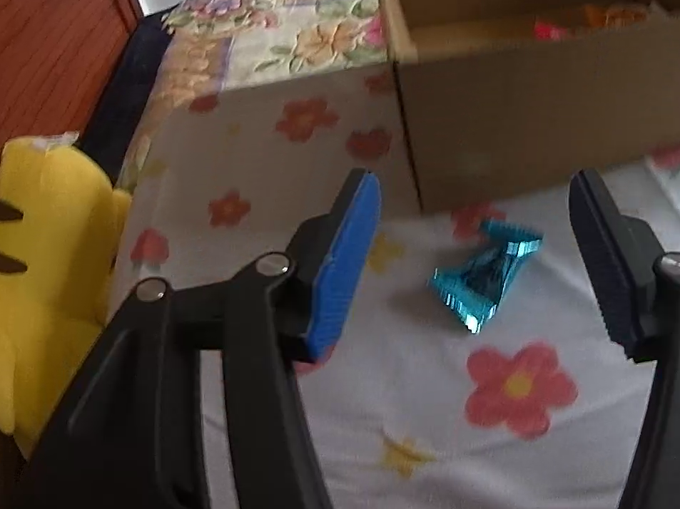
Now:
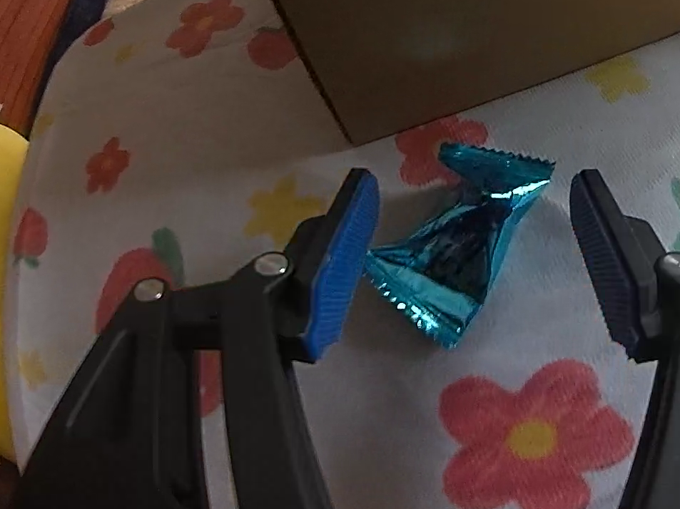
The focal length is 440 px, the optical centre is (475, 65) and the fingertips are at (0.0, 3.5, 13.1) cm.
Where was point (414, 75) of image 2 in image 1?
[469, 178]
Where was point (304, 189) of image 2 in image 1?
[390, 239]
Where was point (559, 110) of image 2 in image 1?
[549, 205]
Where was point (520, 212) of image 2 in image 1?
[521, 261]
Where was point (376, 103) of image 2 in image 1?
[445, 191]
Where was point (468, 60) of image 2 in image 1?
[499, 173]
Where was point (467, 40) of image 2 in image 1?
[495, 164]
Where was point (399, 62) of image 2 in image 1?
[463, 171]
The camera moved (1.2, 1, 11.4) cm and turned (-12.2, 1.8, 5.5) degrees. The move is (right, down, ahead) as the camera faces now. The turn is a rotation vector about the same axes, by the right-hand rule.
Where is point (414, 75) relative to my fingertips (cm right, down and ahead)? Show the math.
Same point in image 1: (469, 178)
Lens distortion: small
With the camera's turn undone = (469, 178) rotated by (12.2, -1.8, -5.5) degrees = (462, 83)
Parallax in x = 462 - 414 = 48 px
Pixels from centre = 462 - 475 = -13 px
Depth = (focal length * move right - pixels from centre * move ahead) / parallax = (440 * 1.2 - (-13) * 11.4) / 48 = (528 - (-148.2)) / 48 = 676.2 / 48 = 14.1 cm
Right of the camera = (x - centre x) * depth / focal length = (414 - 475) * 14.1 / 440 = -2.0 cm
Down from the camera = (y - centre y) * depth / focal length = (75 - 65) * 14.1 / 440 = 0.3 cm
Offset = (right, down, depth) - fingertips = (-2.0, 0.3, 14.1) - (0.0, 3.5, 13.1) = (-2.0, -3.2, 1.0) cm
Is that point where the fingertips would close? no
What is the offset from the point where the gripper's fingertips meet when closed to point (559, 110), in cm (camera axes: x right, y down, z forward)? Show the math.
Same point in image 1: (549, 205)
Lens distortion: too large to triangulate
Depth by eye: about 16.7 cm
Right of the camera = (x - centre x) * depth / focal length = (559 - 475) * 16.7 / 440 = 3.2 cm
Down from the camera = (y - centre y) * depth / focal length = (110 - 65) * 16.7 / 440 = 1.7 cm
Offset = (right, down, depth) - fingertips = (3.2, 1.7, 16.7) - (0.0, 3.5, 13.1) = (3.2, -1.8, 3.6) cm
Is that point where the fingertips would close? no
